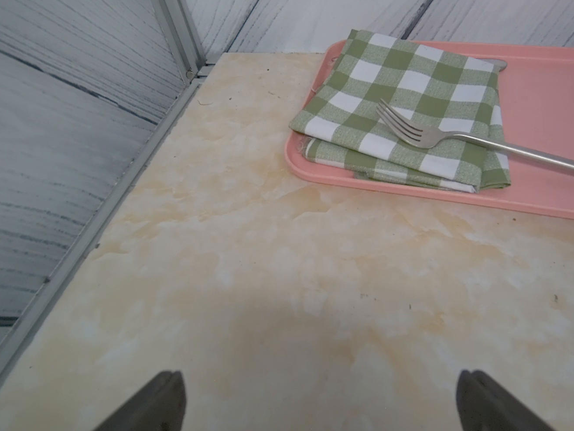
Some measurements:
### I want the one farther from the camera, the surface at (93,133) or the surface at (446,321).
the surface at (93,133)

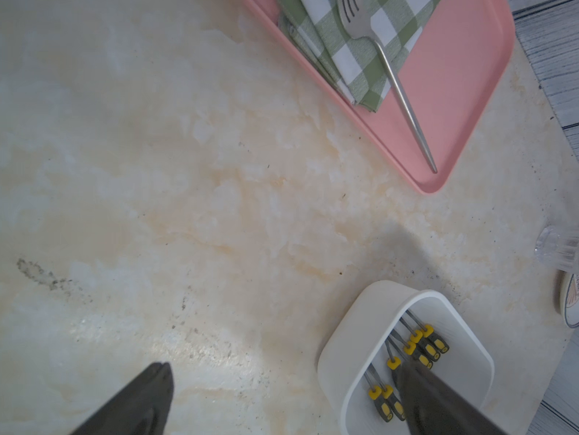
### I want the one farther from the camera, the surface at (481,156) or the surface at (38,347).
the surface at (481,156)

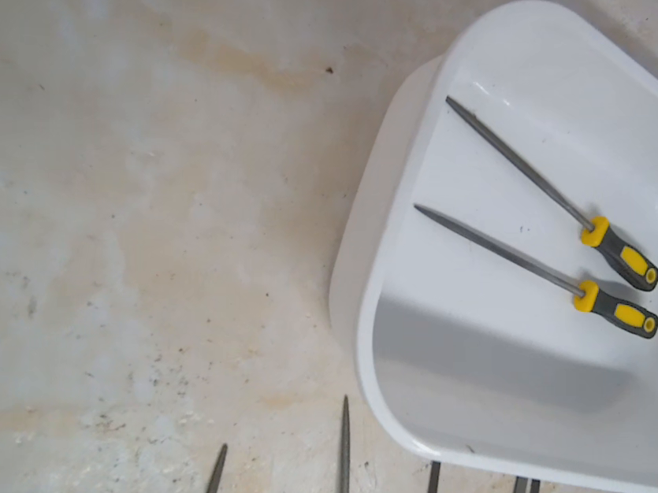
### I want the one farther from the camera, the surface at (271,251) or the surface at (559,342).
the surface at (559,342)

